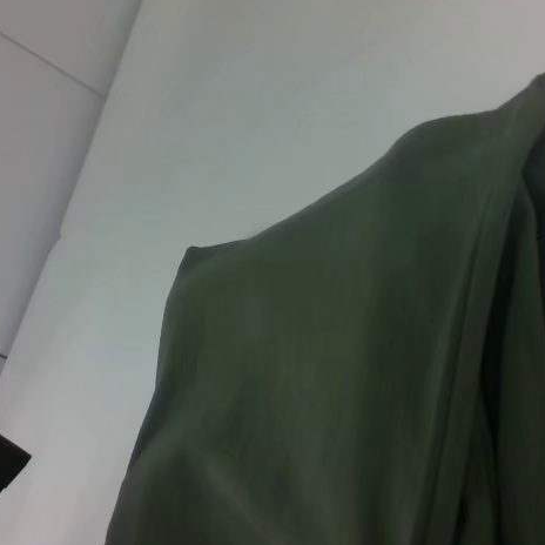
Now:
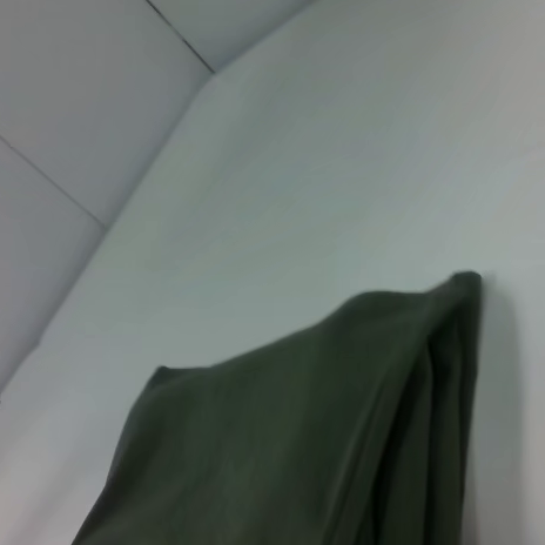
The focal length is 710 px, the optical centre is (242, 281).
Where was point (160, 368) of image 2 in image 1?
[190, 249]
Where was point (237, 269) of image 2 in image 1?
[257, 120]
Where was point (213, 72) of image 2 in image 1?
out of view
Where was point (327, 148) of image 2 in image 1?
out of view
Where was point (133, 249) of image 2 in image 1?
[137, 117]
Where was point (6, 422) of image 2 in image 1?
[43, 321]
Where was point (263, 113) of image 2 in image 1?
out of view
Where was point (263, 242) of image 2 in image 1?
[281, 82]
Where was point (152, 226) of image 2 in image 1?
[152, 87]
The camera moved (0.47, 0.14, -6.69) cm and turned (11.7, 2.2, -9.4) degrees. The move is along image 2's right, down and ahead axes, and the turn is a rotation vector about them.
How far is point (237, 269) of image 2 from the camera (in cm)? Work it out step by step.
Match in image 1: (257, 120)
Lens distortion: small
Without the rotation = (257, 120) rotated by (-11.7, -2.2, 9.4) degrees = (243, 269)
Disparity in x = 243 − 237 = 6 px, too small to triangulate
Estimated depth ≈ 62.7 cm
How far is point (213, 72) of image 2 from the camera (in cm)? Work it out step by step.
Match in image 1: out of view, so can't triangulate
Estimated depth ≈ 129.0 cm
